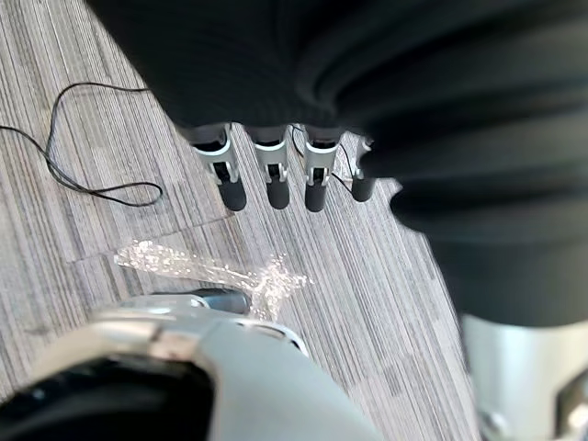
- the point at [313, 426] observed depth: 0.11 m.
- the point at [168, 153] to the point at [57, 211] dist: 0.24 m.
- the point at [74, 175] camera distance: 0.56 m.
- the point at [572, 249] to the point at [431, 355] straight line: 0.72 m.
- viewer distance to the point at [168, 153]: 0.59 m.
